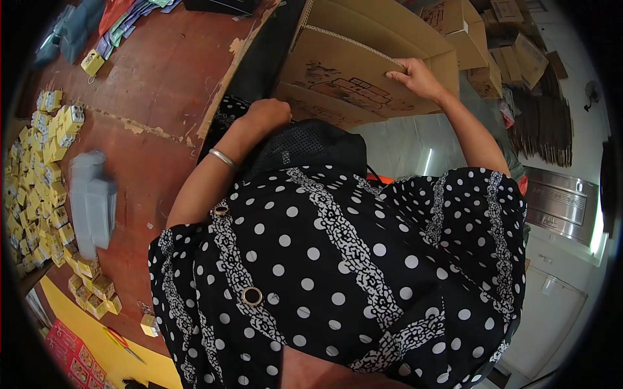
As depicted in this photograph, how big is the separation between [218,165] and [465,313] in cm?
33.8

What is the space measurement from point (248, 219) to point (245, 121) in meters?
0.179

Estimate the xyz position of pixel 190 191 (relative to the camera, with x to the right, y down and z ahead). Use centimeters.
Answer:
(-17.5, 0.7, 25.8)

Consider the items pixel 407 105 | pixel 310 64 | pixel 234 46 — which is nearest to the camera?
pixel 234 46

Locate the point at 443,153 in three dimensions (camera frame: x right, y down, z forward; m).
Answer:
(1.091, -0.281, 1.369)

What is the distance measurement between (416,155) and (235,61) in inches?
52.54

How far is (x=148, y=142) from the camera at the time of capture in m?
0.265

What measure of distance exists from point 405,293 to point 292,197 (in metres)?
0.135

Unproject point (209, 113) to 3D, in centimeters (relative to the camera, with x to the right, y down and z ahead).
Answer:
(-17.1, -12.5, 29.3)

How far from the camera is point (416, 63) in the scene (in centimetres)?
29.9

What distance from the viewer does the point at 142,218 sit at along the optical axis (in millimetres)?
280

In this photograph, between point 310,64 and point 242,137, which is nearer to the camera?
point 242,137

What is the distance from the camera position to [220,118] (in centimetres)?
35.8

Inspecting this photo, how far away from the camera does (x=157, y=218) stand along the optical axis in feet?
0.954

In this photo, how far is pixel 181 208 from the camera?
25.3 cm

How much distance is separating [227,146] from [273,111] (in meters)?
0.106

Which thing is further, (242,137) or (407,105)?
(407,105)

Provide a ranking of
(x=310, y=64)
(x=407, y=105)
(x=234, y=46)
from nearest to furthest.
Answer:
(x=234, y=46) < (x=310, y=64) < (x=407, y=105)

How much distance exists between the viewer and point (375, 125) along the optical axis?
1.134m

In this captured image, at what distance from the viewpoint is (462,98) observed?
141.6cm

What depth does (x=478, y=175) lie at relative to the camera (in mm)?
249

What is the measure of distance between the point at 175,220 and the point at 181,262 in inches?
2.85
